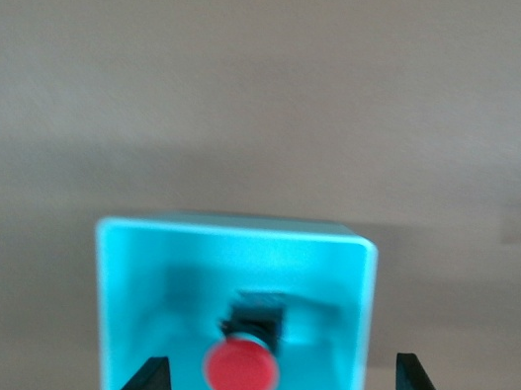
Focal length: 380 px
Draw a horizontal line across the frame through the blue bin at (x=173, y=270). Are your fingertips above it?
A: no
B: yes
A: no

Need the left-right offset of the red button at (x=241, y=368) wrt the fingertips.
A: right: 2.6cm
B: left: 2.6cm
B: left: 2.6cm

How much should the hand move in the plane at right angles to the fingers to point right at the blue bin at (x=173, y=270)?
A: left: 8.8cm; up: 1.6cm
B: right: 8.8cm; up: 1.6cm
A: left: 8.8cm; up: 1.6cm

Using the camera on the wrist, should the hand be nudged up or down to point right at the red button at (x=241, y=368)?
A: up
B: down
B: down

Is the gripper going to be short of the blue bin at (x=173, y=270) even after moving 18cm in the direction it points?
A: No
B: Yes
A: No

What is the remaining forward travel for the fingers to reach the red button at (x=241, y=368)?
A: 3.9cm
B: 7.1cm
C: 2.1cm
A: 3.9cm

